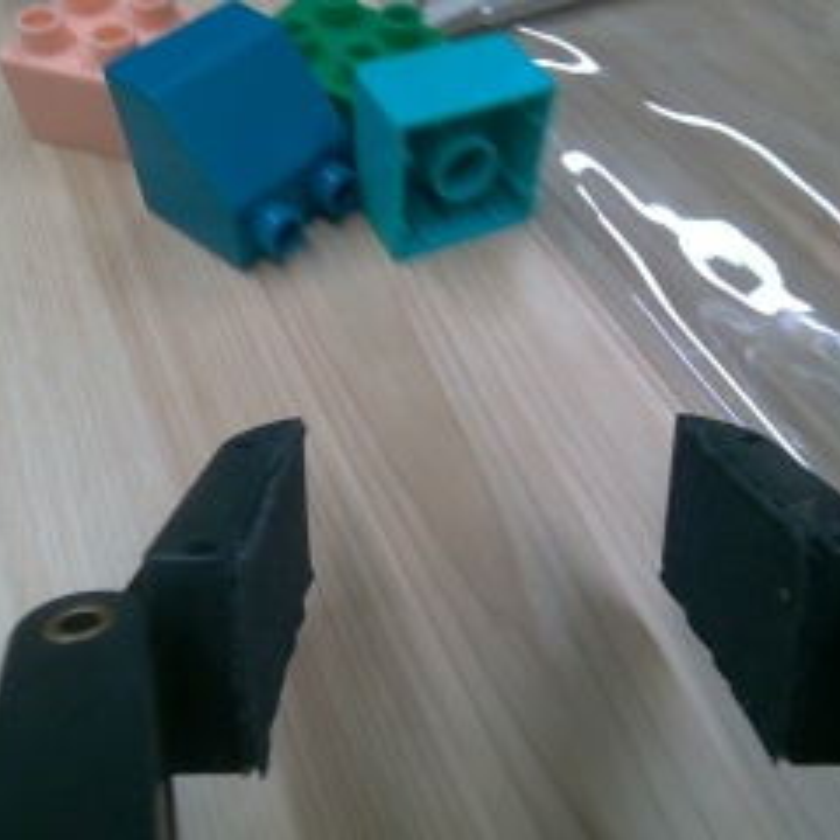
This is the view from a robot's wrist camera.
Is the width of the teal square brick at (449, 99) greater than 5.6 cm?
a. Yes b. No
b
The pink brick at (57, 40) is the target. Which way does the teal square brick at (449, 99) have to move in the image to reach it, right or left?
a. right b. left
b
